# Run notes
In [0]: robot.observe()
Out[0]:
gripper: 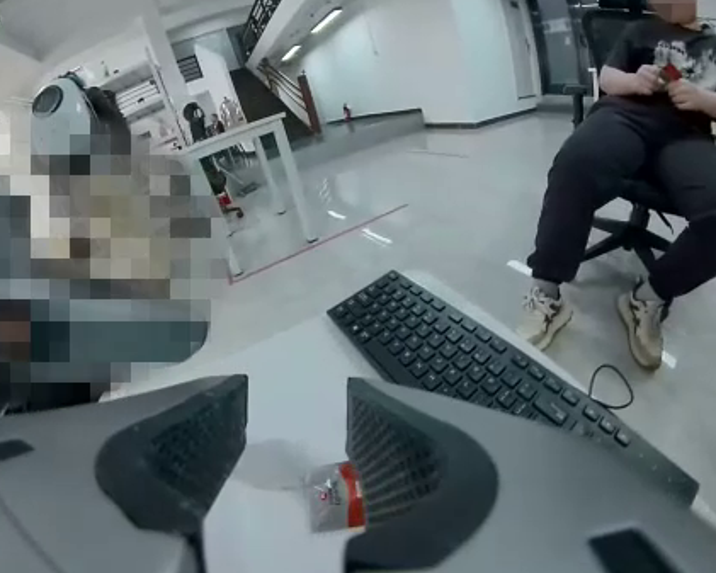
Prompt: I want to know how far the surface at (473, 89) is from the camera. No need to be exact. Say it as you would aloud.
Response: three hundred nine centimetres

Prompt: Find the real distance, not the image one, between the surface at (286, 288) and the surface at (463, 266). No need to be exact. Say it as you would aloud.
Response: eighty centimetres

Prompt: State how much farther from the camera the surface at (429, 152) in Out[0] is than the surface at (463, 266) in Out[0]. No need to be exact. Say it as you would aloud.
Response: one hundred sixty centimetres

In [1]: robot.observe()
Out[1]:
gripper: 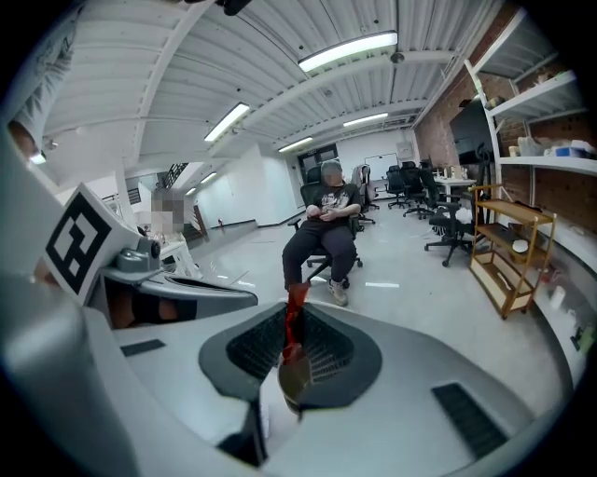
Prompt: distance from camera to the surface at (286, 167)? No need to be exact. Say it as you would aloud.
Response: five hundred thirteen centimetres

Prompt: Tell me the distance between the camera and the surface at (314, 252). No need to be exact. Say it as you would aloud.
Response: one hundred twenty-one centimetres

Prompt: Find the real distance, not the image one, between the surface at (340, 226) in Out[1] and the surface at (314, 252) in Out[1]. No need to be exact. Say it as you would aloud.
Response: thirty-two centimetres

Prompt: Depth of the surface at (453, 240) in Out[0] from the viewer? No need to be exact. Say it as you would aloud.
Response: one hundred twenty-seven centimetres

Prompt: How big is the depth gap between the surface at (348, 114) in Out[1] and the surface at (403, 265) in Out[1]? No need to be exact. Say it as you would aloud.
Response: one hundred seventy-nine centimetres

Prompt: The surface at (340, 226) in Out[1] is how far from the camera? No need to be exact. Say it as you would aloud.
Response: one hundred seventeen centimetres

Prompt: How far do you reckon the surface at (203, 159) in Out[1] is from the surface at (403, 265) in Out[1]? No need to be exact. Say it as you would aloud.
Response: five hundred one centimetres

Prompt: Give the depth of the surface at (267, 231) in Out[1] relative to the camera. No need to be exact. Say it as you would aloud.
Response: four hundred thirty-two centimetres

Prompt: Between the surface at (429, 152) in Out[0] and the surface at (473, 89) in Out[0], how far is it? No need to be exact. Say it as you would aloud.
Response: one hundred sixty-seven centimetres

